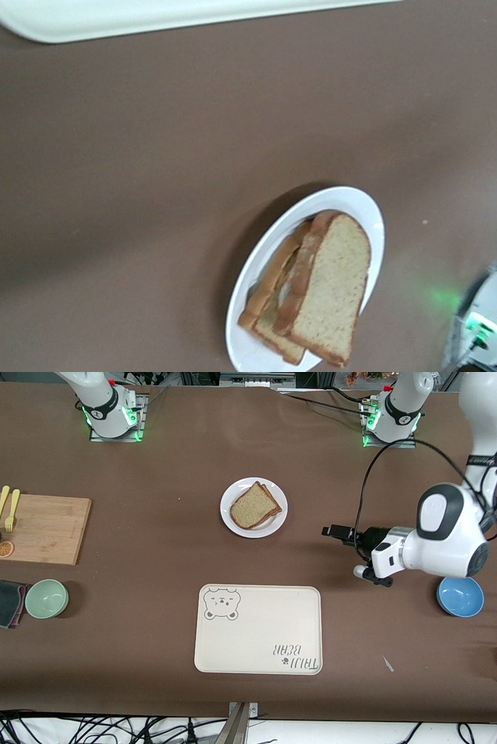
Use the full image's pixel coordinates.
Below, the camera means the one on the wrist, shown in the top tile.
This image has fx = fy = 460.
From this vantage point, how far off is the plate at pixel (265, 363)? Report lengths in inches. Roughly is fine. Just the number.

18

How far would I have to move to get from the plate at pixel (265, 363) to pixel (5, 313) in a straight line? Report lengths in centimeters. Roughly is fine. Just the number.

26

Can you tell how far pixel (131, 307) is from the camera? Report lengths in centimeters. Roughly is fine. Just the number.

36

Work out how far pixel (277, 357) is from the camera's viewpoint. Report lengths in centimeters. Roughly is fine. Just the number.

48

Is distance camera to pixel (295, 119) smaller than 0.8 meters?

yes

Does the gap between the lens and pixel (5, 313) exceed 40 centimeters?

no

